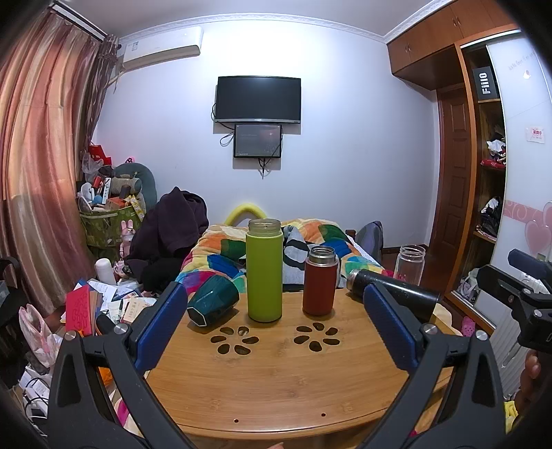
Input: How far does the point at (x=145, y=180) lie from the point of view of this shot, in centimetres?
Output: 162.2
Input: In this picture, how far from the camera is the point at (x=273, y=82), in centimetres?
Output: 157.8
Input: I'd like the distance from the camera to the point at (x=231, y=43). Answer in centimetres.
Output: 146.0
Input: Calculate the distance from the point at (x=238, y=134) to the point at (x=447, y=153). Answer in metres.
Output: 2.308
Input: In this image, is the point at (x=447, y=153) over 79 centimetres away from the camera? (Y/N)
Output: Y
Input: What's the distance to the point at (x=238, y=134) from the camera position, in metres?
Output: 1.677
